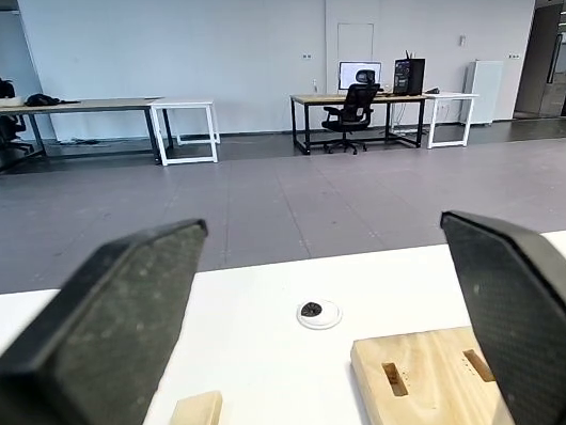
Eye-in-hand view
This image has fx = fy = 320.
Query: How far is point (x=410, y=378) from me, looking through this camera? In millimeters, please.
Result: Looks like 242 mm.
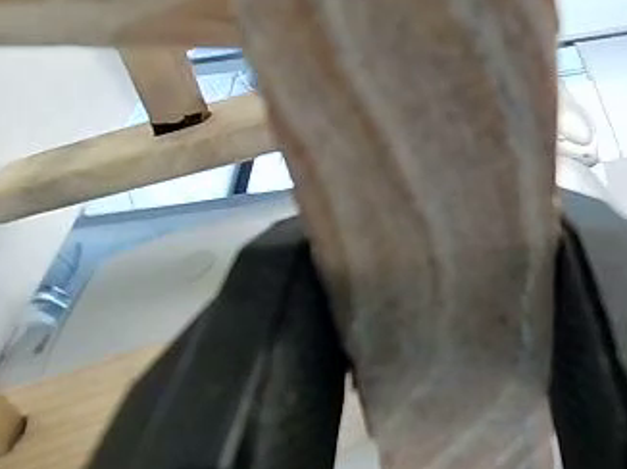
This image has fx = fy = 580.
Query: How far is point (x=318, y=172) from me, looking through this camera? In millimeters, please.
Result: Looks like 64 mm.
